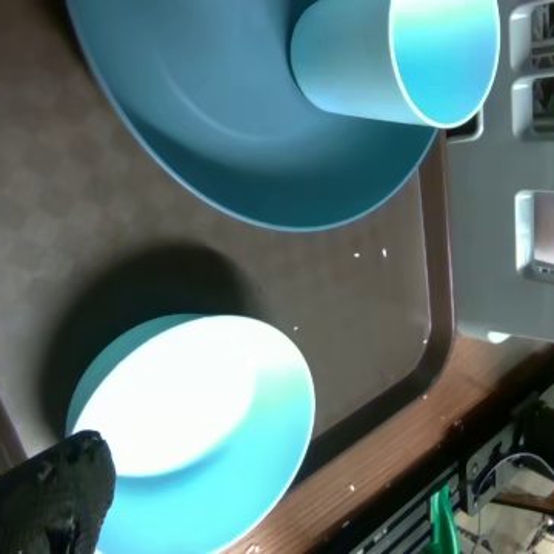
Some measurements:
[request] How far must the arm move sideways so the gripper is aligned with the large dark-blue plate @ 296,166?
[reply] 0.020 m left.
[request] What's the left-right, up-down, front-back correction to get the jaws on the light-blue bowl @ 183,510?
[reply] 0.076 m left / 0.146 m down / 0.105 m forward.
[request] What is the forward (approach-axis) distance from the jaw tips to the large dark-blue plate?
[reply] ~0.201 m.
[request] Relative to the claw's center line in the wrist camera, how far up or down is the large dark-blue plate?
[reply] 0.006 m up.
